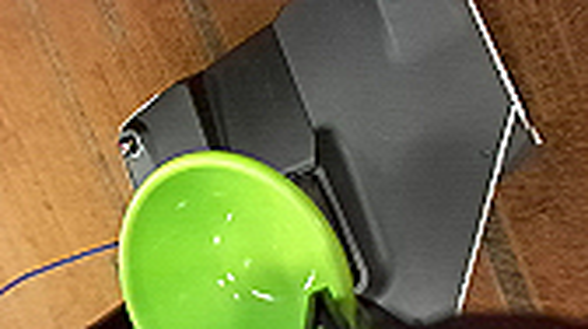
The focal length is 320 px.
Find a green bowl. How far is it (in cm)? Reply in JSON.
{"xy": [229, 236], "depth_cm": 15.9}
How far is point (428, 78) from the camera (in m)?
0.37
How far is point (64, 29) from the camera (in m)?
1.04
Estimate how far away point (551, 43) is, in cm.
53.0
